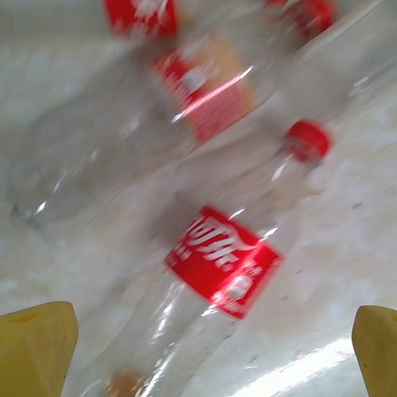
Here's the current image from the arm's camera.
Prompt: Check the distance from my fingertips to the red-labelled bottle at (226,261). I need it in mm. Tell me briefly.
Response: 91 mm away.

